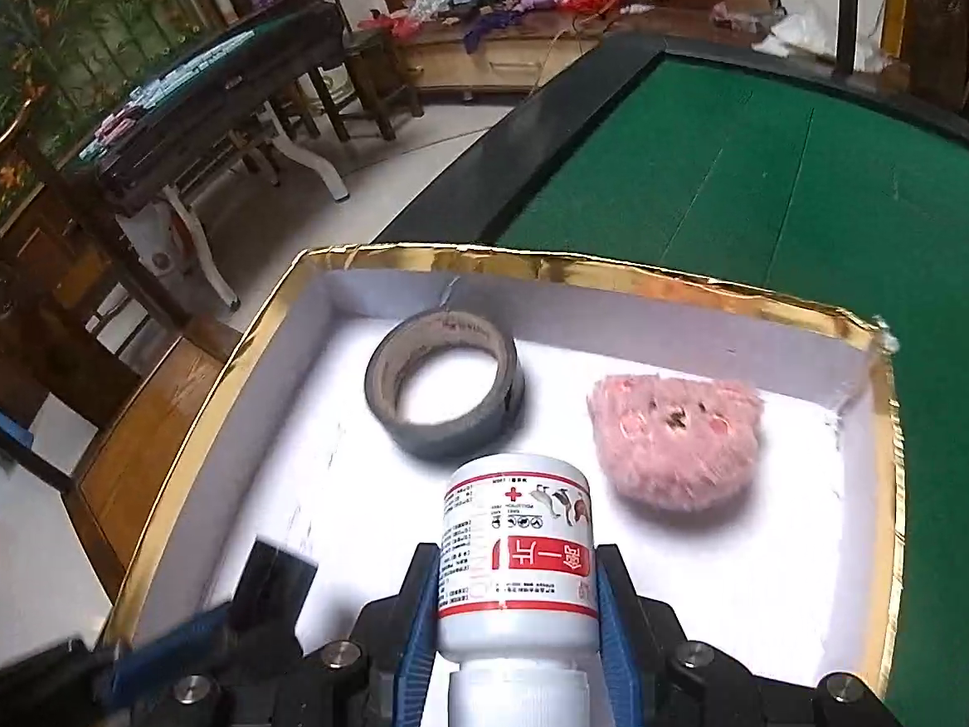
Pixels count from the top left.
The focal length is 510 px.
Prompt: Applying a synthetic depth-of-field filter focused right near the lens, which would lose less detail, the white plastic bottle near (516, 606) or the pink puff near (678, 444)?
Response: the white plastic bottle

Prompt: Which is horizontally closer to the right edge of the image, the white plastic bottle near (516, 606) or the pink puff near (678, 444)?
Response: the pink puff

Prompt: If a photographer sorted just the white plastic bottle near (516, 606) and the pink puff near (678, 444) into near and far layers, would the pink puff near (678, 444) go in the background or the foreground?
Response: the background

Prompt: Which side of the pink puff near (678, 444) do I nudge, left or right, so it ends up farther from the middle of the image?
Response: left

